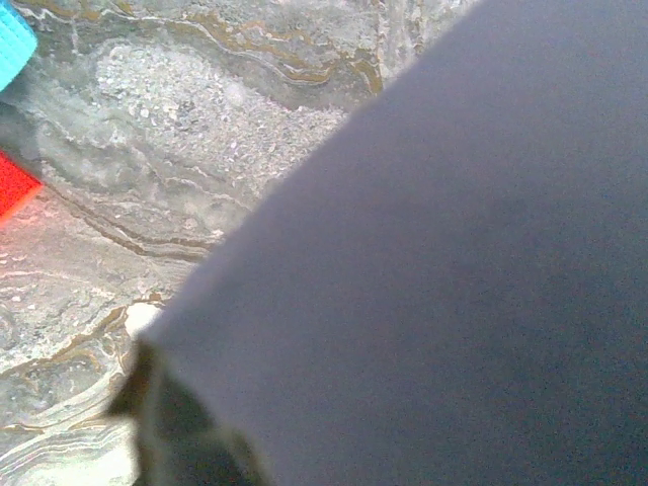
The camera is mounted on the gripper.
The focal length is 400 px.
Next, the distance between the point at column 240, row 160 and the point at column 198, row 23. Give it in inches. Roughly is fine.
3 in.
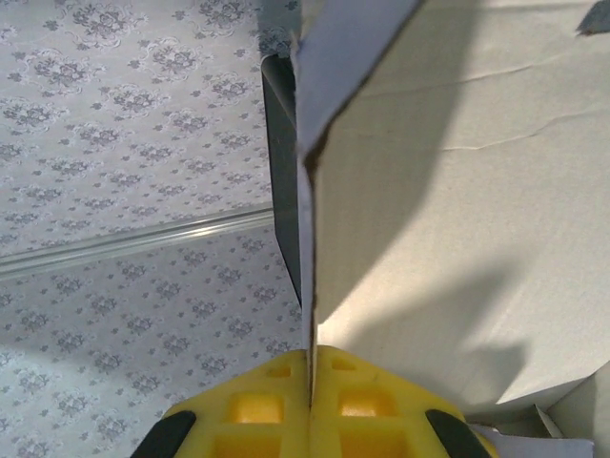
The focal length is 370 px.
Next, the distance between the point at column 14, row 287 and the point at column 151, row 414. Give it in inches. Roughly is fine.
15 in.
